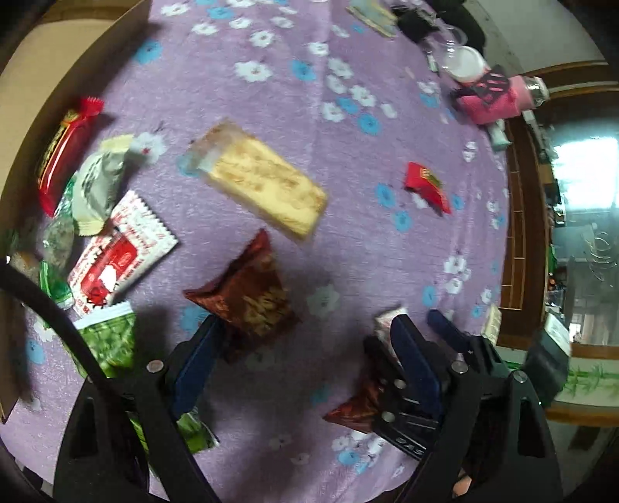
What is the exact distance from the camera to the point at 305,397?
0.15m

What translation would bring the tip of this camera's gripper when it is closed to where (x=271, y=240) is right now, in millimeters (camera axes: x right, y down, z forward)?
(-21, -43, 10)

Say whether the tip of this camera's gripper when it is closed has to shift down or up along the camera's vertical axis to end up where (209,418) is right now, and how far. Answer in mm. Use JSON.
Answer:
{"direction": "down", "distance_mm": 69}

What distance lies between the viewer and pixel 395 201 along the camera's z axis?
195 mm

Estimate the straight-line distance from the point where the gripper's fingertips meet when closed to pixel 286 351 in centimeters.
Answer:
3.3

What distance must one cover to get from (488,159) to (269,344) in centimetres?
47.1

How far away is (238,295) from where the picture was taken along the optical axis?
0.337ft

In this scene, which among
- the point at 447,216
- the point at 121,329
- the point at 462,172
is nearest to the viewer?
the point at 121,329

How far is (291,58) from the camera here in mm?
143

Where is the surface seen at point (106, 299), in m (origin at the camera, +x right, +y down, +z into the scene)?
(-0.098, 0.022, 0.084)

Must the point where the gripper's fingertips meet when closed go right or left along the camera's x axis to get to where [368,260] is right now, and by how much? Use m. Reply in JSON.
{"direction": "right", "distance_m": 0.047}

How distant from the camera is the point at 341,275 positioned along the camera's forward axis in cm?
16.5

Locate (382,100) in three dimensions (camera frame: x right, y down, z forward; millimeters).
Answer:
(74, -154, 192)

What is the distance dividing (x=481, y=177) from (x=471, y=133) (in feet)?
0.28

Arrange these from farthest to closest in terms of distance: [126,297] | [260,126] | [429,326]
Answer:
[429,326], [260,126], [126,297]

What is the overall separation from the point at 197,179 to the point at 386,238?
0.15m

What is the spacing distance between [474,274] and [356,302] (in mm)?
217

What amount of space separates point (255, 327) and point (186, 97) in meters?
0.14

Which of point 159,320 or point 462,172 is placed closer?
point 159,320

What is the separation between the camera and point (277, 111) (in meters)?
0.14

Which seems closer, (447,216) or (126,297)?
(126,297)

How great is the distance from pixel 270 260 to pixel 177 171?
0.242ft

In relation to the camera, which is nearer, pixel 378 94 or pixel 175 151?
pixel 175 151

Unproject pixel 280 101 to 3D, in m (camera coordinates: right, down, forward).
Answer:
(-0.019, -0.108, 0.142)

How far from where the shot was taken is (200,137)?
0.12m

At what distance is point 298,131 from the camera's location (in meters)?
0.15

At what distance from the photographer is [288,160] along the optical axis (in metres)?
0.15
